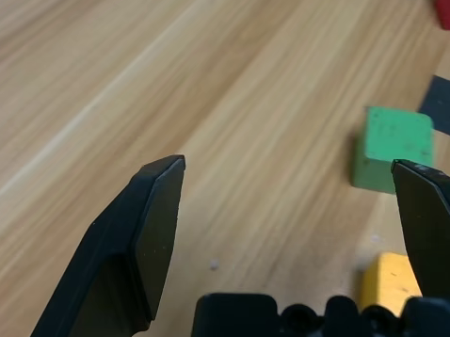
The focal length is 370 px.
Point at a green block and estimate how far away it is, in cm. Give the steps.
Position in the image: (393, 135)
Endpoints: (388, 192), (401, 110)
Apparent size = sqrt((401 - 388)^2 + (192 - 110)^2) = 83 px
Real size ≈ 5.4 cm
Depth = focal length * real size / apparent size = 370 * 5.4 / 83 = 24.1 cm
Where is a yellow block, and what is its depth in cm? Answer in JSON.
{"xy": [389, 283], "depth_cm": 17.9}
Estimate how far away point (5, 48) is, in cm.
32.8
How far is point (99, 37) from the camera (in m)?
0.333
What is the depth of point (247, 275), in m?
0.220
